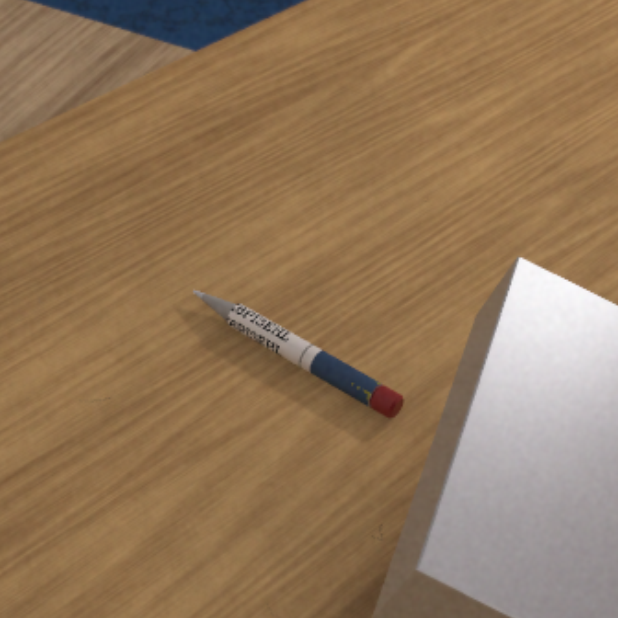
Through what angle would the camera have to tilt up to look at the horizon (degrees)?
44
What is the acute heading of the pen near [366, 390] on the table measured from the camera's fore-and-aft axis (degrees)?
55
